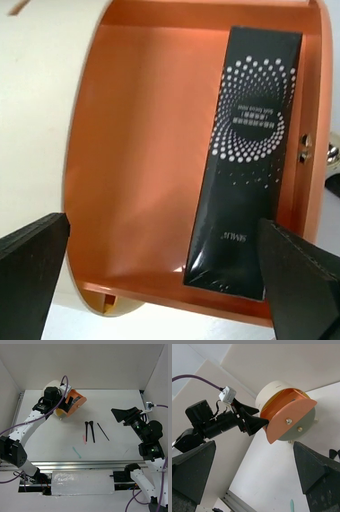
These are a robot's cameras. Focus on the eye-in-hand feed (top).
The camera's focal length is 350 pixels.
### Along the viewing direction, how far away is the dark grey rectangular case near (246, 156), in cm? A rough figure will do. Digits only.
17

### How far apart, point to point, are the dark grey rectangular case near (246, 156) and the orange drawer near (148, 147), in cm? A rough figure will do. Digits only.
7

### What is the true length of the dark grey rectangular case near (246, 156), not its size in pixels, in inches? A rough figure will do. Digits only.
5

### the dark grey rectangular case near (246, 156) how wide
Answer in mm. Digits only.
36

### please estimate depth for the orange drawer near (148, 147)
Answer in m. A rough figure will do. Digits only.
0.22

